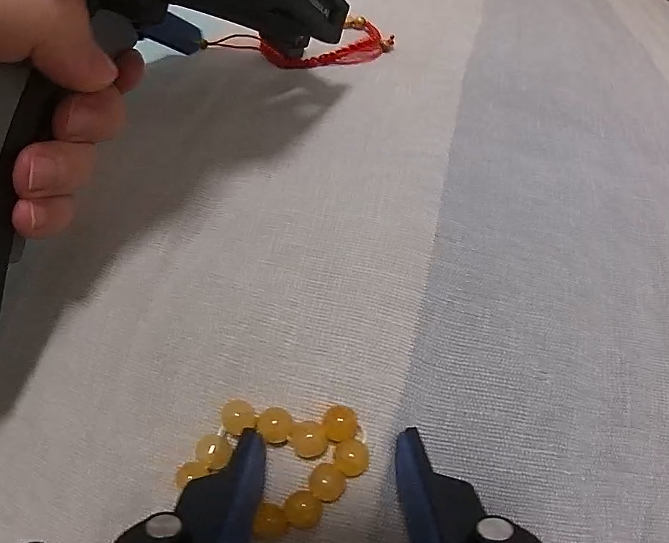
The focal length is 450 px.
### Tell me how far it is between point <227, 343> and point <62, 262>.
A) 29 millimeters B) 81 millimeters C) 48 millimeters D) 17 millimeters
B

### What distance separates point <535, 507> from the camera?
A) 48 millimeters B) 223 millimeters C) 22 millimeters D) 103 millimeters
D

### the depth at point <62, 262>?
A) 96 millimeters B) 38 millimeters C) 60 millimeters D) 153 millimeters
D

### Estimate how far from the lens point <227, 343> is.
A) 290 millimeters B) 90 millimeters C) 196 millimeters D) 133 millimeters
D

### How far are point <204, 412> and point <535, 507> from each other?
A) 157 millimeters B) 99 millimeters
B

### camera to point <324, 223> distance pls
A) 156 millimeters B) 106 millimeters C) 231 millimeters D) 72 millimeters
A

